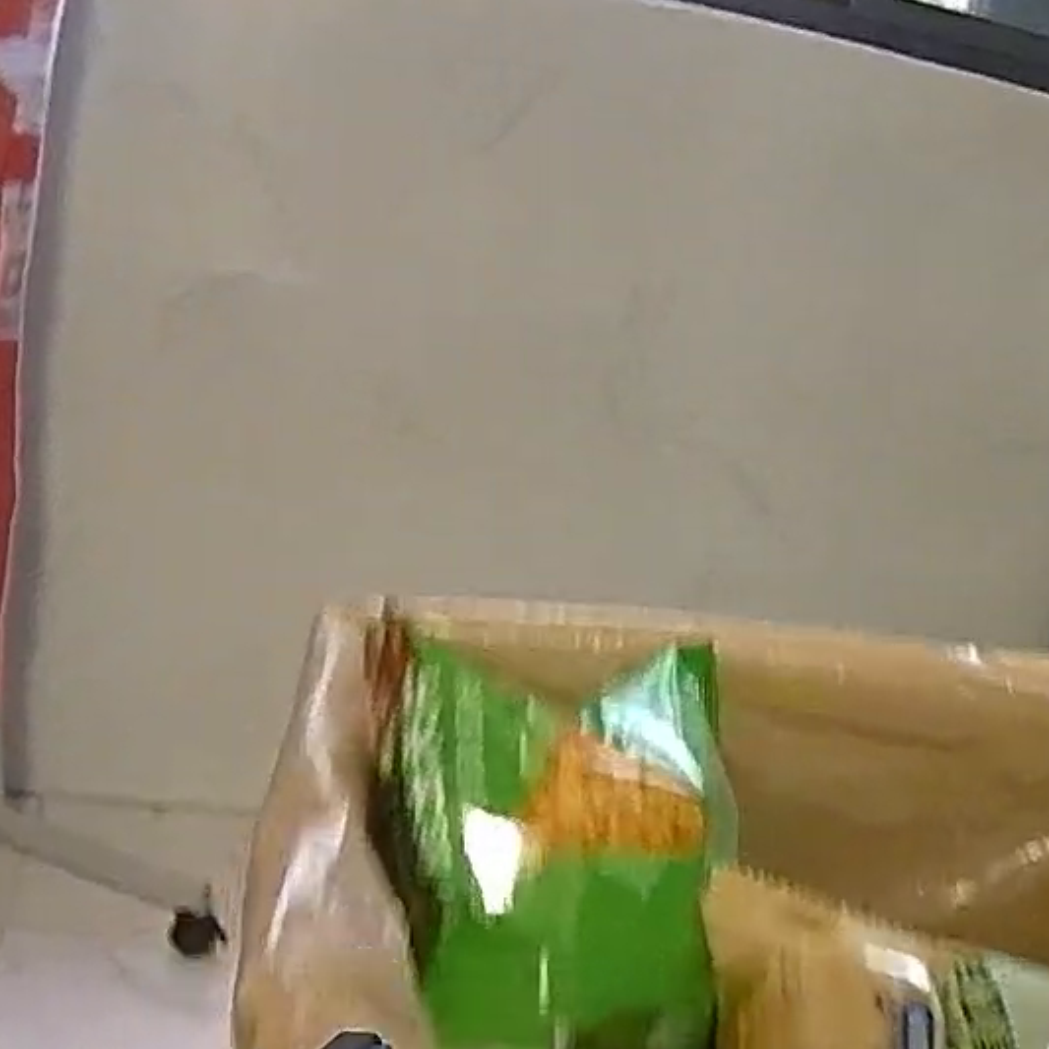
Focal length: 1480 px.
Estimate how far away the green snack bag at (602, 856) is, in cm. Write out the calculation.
True size ~ 6.1 cm
Edge pixels: (406, 850), (717, 860)
Size in pixels = sqrt((717 - 406)**2 + (860 - 850)**2) = 311 px
Depth = focal length * true size / size in pixels = 1480 * 6.1 / 311 = 29.0 cm
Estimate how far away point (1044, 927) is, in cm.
38.7
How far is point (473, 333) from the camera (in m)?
1.429
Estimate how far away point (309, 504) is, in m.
1.433
